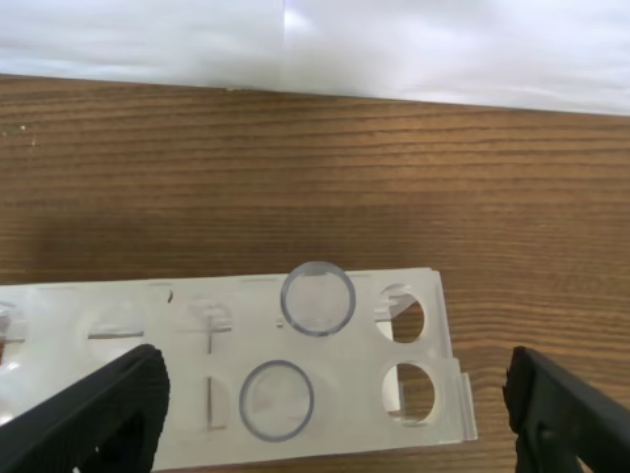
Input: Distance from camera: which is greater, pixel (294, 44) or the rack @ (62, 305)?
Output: I'd go with pixel (294, 44).
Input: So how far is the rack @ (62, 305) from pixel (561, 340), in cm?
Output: Straight line: 23.7 cm.
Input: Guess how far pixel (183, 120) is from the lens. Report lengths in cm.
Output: It's about 26.3 cm away.
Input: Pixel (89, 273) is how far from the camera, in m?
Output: 0.226 m from the camera.
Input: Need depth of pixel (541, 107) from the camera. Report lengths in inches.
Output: About 11.2 in.
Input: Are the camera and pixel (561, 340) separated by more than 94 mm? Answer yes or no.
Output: yes
